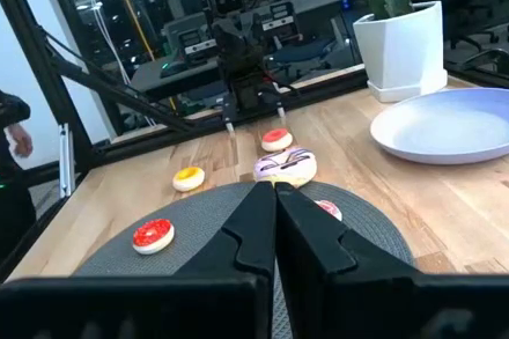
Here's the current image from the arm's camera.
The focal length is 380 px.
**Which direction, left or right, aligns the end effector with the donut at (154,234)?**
The donut at (154,234)? left.

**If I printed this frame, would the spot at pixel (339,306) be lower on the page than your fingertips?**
Yes.

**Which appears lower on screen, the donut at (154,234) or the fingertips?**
The donut at (154,234) is lower in the shot.

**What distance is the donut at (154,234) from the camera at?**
It's 43.1 cm away.

